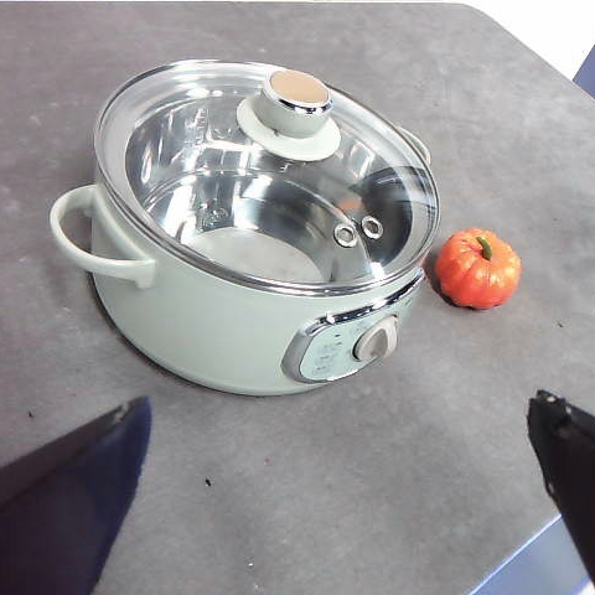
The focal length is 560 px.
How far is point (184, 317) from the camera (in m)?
0.351
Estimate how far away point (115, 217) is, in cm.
33.8
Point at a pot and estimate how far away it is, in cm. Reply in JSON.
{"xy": [263, 211], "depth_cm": 52.1}
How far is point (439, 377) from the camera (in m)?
0.496
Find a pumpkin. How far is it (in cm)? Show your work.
Pixel: (477, 267)
Edge pixels: (444, 246), (511, 295)
Size in pixels = sqrt((511 - 444)^2 + (295 - 246)^2) = 83 px
True size: about 8.1 cm
Distance from the camera = focal length * true size / size in pixels = 560 * 8.1 / 83 = 54.7 cm
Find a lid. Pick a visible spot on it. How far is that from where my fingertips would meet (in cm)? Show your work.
Where the fingertips would meet: pixel (342, 411), depth: about 13.3 cm
Lid: pixel (312, 210), depth: about 51.4 cm
Forward = object depth - fingertip depth = 51.4 - 13.3 = 38.1 cm
Right of the fingertips: about -2.7 cm
Down from the fingertips: about -10.8 cm
Straight-line distance = sqrt(forward^2 + right^2 + down^2) = sqrt(38.1^2 + (-2.7)^2 + (-10.8)^2) = 39.7 cm
